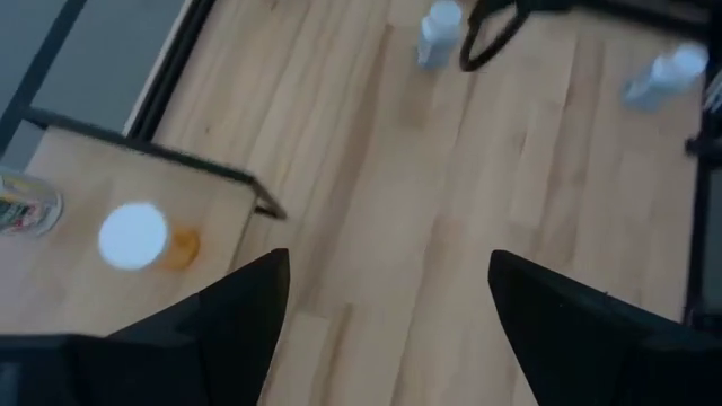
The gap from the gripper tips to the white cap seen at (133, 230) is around 208 millimeters.
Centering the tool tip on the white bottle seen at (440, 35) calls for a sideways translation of 85 millimeters right.
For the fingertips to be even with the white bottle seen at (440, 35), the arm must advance 404 millimeters.
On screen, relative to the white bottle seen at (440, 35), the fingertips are lower.
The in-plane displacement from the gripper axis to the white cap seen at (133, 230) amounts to 163 millimeters left and 42 millimeters down.
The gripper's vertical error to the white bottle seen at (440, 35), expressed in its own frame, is 101 millimeters up.
